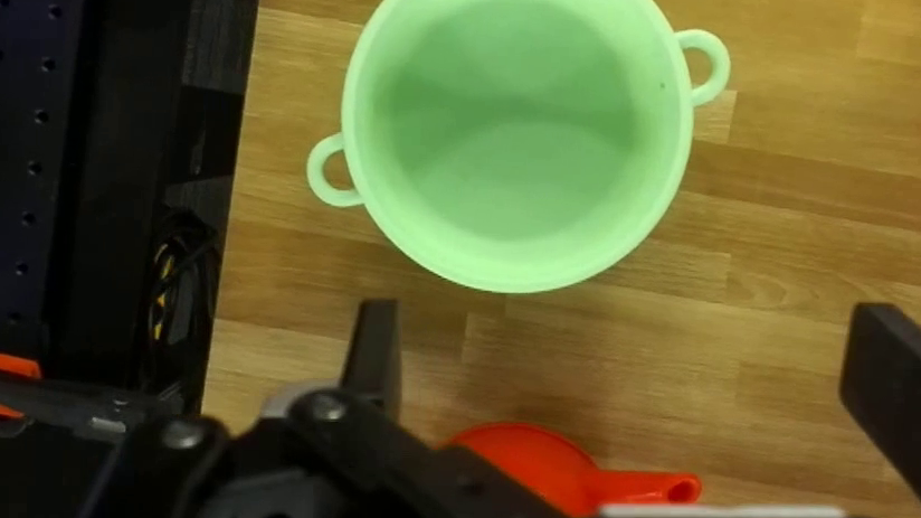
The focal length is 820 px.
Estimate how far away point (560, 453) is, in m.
0.412
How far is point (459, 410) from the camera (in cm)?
44.0
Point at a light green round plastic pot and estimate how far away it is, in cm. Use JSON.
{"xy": [515, 134], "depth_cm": 41.1}
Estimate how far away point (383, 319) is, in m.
0.147
